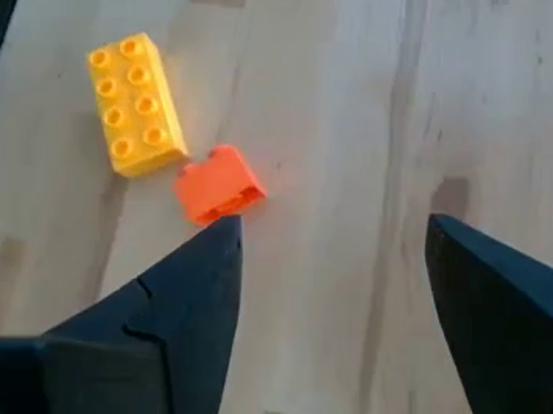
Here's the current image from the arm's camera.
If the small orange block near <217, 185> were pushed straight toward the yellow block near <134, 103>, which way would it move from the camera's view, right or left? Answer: left
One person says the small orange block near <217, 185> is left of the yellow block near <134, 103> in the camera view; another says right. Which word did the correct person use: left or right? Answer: right
